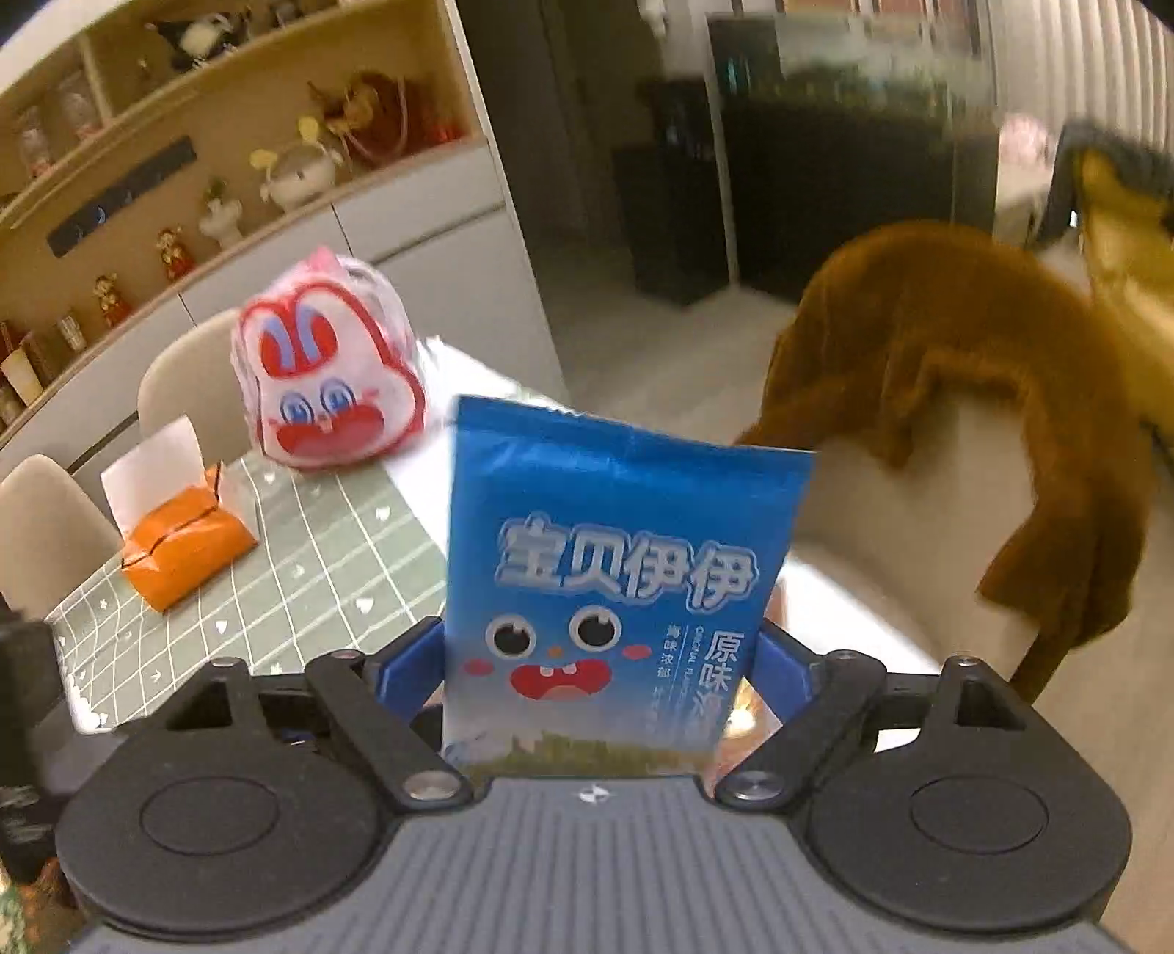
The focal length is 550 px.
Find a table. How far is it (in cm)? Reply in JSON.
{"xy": [323, 558], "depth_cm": 45.9}
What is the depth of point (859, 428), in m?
0.587
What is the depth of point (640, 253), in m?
2.290
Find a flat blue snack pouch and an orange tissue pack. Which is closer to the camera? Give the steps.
Flat blue snack pouch: at (610, 558), depth ≈ 10.5 cm
Orange tissue pack: at (184, 544), depth ≈ 44.3 cm
Compare the depths: 10.5 < 44.3
Answer: flat blue snack pouch
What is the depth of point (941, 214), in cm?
129.0
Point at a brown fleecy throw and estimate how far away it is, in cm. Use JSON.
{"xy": [976, 353], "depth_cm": 42.9}
